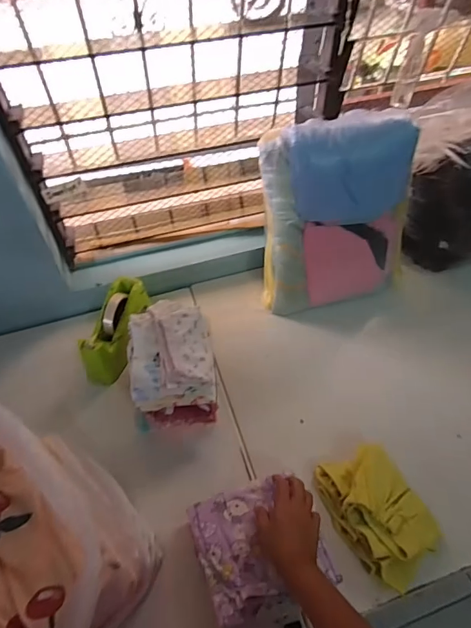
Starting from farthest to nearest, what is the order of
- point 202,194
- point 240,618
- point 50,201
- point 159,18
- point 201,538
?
point 202,194 → point 159,18 → point 50,201 → point 201,538 → point 240,618

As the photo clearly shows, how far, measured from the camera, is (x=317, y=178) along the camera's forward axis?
68.4 centimetres

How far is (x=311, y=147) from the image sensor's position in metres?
0.67

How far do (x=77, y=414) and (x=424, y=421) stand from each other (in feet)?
2.18

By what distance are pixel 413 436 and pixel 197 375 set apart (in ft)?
1.44

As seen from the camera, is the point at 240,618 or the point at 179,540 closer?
the point at 240,618

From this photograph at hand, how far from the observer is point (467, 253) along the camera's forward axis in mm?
892

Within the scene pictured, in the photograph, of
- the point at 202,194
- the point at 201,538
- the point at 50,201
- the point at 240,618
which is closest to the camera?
the point at 240,618

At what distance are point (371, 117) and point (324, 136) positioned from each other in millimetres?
104

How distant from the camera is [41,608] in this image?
0.34 meters

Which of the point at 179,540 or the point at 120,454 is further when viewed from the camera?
the point at 120,454

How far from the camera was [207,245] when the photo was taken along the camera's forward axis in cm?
98.1

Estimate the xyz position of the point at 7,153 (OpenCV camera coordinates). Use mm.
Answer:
(-365, -257, 643)

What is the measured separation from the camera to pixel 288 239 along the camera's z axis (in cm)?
78.8

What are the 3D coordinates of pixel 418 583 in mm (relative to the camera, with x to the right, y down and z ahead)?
(259, 382, 569)

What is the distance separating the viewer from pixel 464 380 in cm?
78.3

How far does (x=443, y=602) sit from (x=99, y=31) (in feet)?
5.21

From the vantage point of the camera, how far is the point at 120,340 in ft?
2.58

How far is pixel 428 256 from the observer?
0.95 meters

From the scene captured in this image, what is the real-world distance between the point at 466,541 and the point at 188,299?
679 millimetres

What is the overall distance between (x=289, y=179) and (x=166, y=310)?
0.31 metres

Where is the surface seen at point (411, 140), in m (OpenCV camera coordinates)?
(0.311, -0.305, 0.707)

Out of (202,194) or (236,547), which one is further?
(202,194)
